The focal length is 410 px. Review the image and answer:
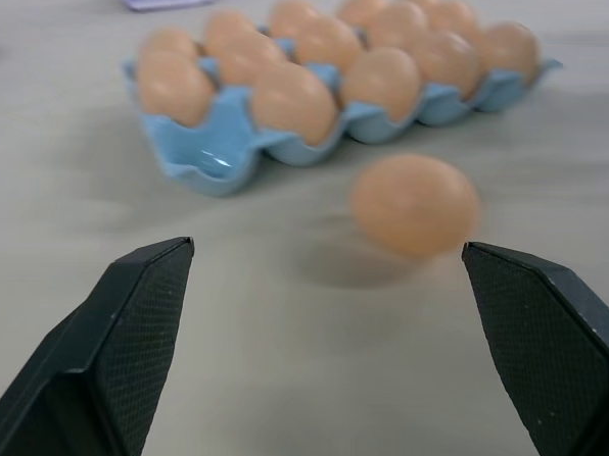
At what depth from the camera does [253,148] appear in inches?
7.99

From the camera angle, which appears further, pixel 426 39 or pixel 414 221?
pixel 426 39

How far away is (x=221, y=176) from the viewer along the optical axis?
214 millimetres

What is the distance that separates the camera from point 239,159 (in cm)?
21.2

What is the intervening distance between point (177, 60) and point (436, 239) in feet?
0.515

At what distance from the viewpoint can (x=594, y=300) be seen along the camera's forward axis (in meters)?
0.067

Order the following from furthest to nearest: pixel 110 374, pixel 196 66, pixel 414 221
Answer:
pixel 196 66 > pixel 414 221 > pixel 110 374

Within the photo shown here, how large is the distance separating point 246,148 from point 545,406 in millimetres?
170

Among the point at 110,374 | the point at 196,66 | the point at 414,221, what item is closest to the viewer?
the point at 110,374

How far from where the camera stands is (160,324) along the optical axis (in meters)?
0.078

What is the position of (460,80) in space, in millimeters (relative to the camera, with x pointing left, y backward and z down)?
(-90, -231, -86)

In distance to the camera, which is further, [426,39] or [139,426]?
[426,39]

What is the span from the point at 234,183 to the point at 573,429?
6.95 inches

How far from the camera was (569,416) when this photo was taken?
0.065 m

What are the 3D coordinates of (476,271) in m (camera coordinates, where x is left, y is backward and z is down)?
(-0.042, -0.099, 0.011)

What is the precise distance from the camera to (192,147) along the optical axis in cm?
21.2

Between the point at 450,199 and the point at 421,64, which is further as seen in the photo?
the point at 421,64

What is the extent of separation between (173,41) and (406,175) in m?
0.163

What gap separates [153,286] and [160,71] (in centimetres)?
16.4

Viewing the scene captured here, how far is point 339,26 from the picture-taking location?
0.230m

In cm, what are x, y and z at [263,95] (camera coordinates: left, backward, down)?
(2.1, -20.5, -6.8)

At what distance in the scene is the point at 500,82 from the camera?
23.3 cm

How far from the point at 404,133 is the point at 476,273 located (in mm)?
181
